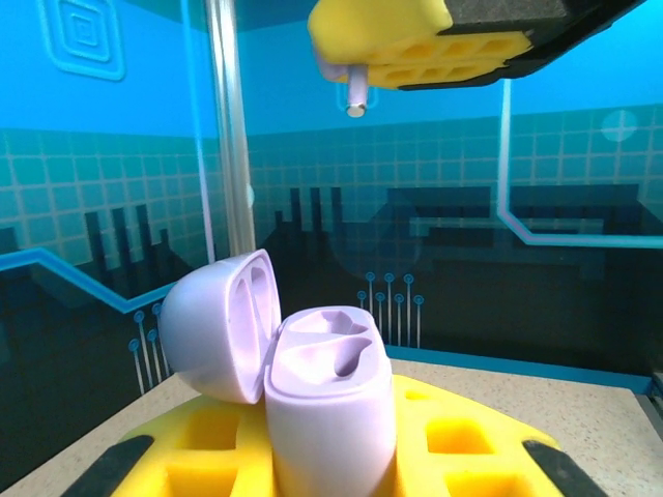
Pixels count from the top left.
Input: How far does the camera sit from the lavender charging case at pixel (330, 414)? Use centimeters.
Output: 5.3 centimeters
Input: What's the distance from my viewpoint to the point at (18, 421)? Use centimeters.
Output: 46.7 centimeters
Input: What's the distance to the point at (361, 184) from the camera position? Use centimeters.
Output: 74.0 centimeters
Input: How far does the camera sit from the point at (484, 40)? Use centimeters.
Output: 11.6 centimeters
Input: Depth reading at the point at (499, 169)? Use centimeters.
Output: 64.6 centimeters
